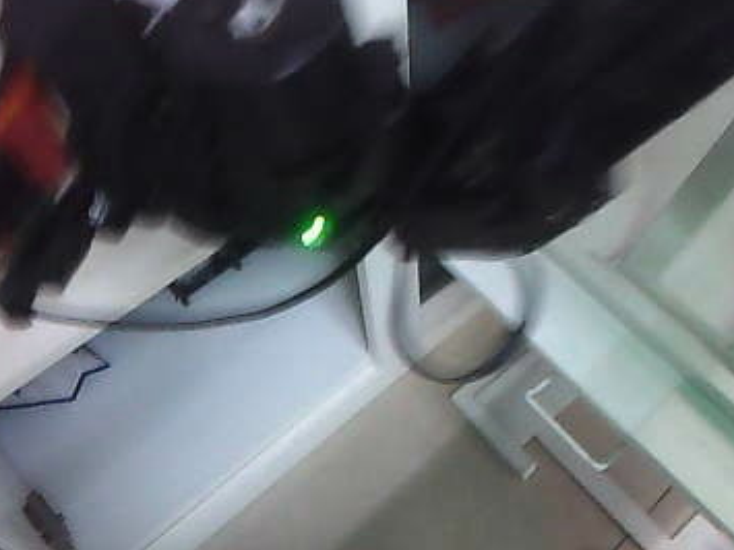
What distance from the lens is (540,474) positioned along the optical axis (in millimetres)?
1153

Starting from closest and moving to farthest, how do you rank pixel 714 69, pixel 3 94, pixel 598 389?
pixel 714 69
pixel 3 94
pixel 598 389

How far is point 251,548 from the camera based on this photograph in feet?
3.741

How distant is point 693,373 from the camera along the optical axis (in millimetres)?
767

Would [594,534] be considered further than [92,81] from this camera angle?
Yes

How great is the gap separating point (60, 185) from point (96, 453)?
0.801 m

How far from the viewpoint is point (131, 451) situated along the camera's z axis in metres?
1.116

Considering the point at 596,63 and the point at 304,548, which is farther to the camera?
the point at 304,548

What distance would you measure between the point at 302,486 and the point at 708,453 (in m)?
0.560

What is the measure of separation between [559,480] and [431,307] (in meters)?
0.260

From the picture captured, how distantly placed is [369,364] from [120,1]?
2.720ft

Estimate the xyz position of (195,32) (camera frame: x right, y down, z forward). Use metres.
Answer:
(-0.055, -0.078, 0.299)

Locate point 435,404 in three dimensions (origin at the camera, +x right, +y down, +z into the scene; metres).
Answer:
(0.087, 0.164, 1.209)

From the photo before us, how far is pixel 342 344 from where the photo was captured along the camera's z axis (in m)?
1.164

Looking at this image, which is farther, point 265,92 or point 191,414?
point 191,414

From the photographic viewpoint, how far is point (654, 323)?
31.13 inches

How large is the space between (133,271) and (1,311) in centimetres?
39.4

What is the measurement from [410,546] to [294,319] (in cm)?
30.1

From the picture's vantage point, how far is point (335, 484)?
3.837 feet

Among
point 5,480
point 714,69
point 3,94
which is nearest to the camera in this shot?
point 714,69

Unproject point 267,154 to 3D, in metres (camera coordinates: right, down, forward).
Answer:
(-0.033, -0.040, 0.311)

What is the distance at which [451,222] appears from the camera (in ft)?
1.114

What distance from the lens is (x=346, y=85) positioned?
0.987 feet
